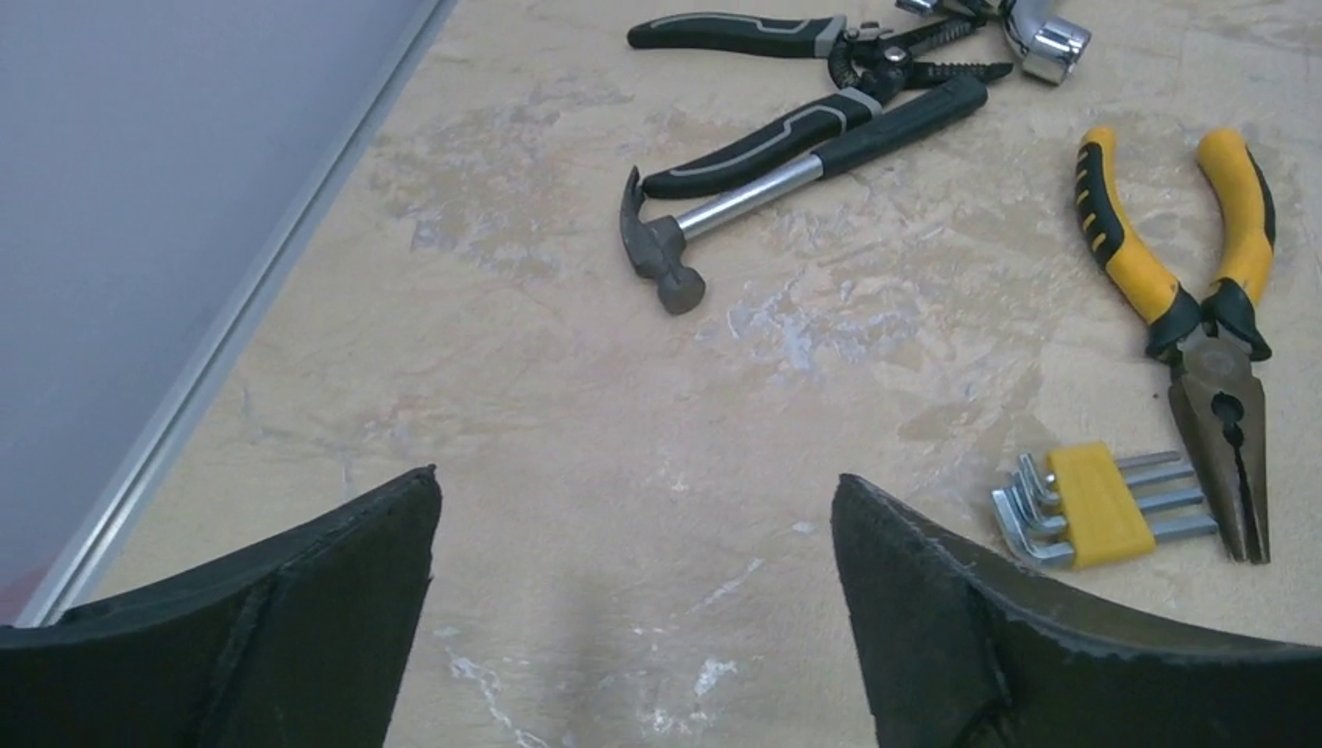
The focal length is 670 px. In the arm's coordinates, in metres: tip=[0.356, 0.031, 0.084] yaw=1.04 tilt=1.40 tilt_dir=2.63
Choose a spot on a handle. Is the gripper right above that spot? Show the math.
Handle: pixel (727, 31)
Going straight down, the gripper lands at: (678, 576)
Offset right in the image ≈ 0.029 m
Offset up in the image ≈ 0.255 m
Image right, in the arm's axes = (cos(yaw), sin(yaw)) = (cos(1.04), sin(1.04)) = (0.506, 0.862)
Image up, in the arm's axes = (-sin(yaw), cos(yaw)) = (-0.862, 0.506)
Move = offset right × image right + offset up × image up = 0.029 × (0.506, 0.862) + 0.255 × (-0.862, 0.506) = (-0.205, 0.154) m
Target = tip + move = (0.356, 0.031) + (-0.205, 0.154) = (0.151, 0.185) m
Length of the move = √((-0.205)² + 0.154²) = 0.256 m
Lined up (within 0.02 m)? 0.256 ≥ 0.02, so no
